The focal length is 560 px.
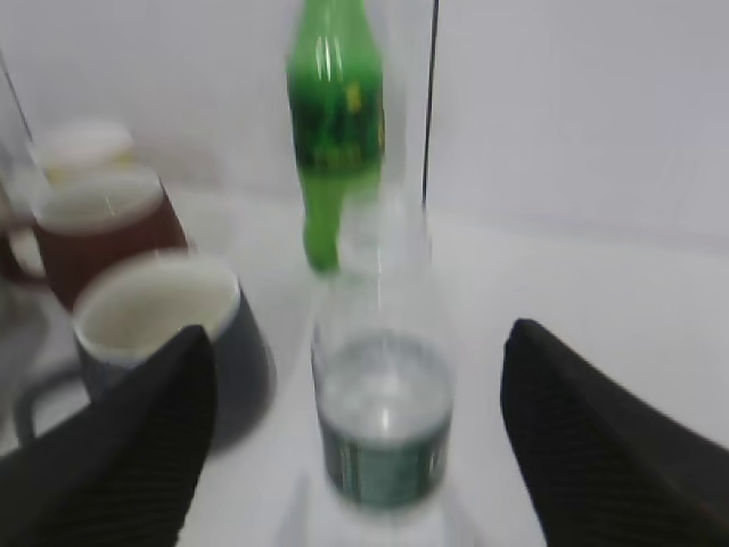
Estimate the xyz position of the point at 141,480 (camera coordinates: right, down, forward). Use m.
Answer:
(-0.034, 0.035, 0.086)

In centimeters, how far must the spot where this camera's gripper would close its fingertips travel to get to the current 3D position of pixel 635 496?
6.2

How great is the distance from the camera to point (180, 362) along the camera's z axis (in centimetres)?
10.1

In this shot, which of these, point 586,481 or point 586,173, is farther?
point 586,173

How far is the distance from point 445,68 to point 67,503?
1.233ft

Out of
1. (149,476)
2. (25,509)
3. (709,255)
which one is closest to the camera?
(25,509)

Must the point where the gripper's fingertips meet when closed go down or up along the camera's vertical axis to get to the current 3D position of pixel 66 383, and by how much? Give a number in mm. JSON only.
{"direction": "down", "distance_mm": 44}

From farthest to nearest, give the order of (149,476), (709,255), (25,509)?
(709,255)
(149,476)
(25,509)

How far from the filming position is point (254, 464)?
255mm

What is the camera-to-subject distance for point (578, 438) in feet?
0.282

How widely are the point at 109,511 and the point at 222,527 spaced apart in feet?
0.582

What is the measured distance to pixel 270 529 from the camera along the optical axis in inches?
9.06

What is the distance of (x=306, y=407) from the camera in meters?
0.280

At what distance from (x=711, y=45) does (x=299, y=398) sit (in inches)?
12.49

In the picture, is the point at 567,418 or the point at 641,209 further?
the point at 641,209

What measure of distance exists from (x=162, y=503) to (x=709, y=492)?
0.080m

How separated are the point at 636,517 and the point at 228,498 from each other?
0.691 ft

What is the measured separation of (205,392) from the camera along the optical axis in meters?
0.116

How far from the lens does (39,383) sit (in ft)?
0.983

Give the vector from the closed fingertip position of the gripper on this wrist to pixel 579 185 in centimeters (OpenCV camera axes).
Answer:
(15.4, -7.4, 28.5)

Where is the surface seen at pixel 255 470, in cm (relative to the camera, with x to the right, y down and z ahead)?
(-5.0, 9.8, 25.3)

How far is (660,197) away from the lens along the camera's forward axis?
39.1 cm

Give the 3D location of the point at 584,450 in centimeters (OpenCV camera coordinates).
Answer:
(3.2, 2.9, 8.4)

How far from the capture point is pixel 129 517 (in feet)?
0.267

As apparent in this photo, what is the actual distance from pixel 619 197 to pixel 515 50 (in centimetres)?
12.6

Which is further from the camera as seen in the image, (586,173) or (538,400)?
(586,173)

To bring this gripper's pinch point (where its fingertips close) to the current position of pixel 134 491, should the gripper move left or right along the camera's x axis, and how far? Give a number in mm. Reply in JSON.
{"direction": "left", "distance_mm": 33}
